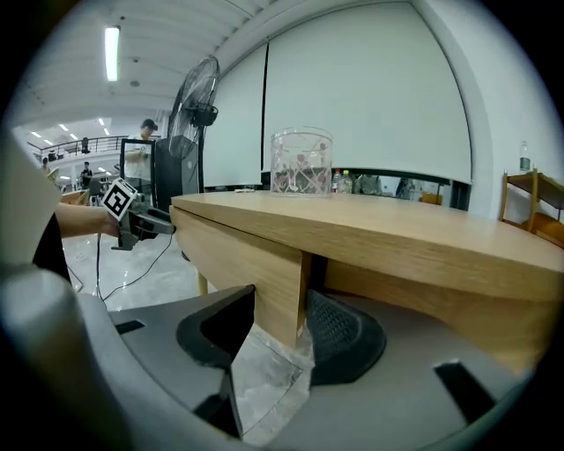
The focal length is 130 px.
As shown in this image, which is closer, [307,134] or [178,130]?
[307,134]

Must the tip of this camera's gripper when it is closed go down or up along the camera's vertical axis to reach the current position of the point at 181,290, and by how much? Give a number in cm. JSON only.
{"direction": "down", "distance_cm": 27.4}

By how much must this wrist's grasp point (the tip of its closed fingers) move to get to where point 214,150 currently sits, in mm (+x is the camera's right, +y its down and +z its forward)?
(-1081, -1207, 1723)

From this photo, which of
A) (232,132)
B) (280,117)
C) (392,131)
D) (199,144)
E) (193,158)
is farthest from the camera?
(232,132)

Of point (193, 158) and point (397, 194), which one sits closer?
point (397, 194)

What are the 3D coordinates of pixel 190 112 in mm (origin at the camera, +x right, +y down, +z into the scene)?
(-613, -735, 623)

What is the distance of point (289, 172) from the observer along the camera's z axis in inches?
6.02

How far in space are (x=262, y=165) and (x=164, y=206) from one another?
1162mm

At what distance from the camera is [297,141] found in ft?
0.46

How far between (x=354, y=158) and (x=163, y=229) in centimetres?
105.7

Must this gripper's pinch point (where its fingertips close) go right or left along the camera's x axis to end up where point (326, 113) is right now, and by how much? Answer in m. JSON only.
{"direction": "right", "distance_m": 0.341}

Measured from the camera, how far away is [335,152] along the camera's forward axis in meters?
0.87

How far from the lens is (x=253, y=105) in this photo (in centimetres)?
121.2

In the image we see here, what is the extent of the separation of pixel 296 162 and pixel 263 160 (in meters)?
1.29

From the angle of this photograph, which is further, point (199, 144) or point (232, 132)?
point (232, 132)

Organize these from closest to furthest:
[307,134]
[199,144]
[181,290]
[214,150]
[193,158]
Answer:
[307,134], [181,290], [199,144], [193,158], [214,150]

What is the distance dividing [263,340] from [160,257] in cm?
93.0

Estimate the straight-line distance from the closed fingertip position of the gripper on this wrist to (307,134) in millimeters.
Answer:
163

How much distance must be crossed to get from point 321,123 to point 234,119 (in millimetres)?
1234

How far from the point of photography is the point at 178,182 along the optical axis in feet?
3.70

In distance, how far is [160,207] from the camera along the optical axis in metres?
1.15

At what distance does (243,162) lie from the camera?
1475mm

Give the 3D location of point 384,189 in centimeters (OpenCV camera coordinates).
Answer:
(77.5, -25.0, 85.5)

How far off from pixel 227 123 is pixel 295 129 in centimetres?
205.1

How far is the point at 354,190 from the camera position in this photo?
971 mm

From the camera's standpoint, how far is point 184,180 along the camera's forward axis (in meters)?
1.18

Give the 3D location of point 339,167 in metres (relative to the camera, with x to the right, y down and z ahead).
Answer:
(0.410, -0.397, 0.880)
